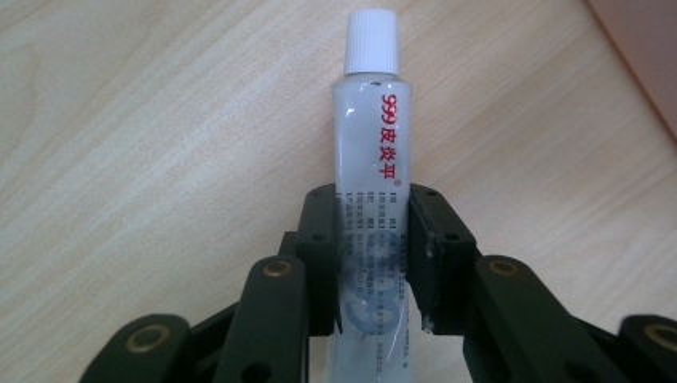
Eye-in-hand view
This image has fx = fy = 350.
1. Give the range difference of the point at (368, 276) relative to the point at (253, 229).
-2.8 cm
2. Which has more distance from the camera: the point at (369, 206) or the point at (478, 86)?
The point at (478, 86)
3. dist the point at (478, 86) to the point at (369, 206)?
6.7 cm
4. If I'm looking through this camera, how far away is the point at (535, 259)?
13.2 cm
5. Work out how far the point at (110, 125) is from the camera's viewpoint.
11.5 cm
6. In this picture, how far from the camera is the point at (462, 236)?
7.6 cm
